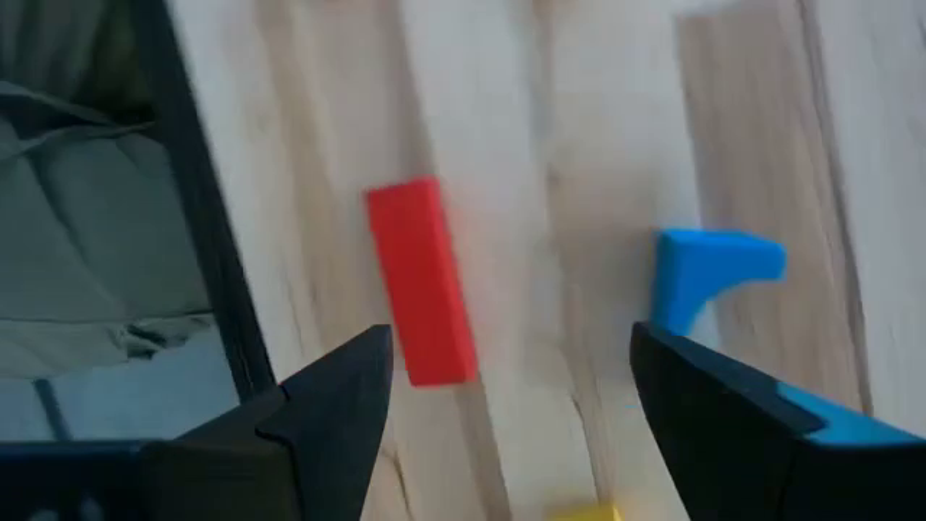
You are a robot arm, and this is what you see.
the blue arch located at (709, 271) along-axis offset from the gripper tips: 0.029 meters
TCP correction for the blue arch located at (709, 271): 0.057 meters right, 0.006 meters up
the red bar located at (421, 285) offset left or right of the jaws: 0.030 meters left
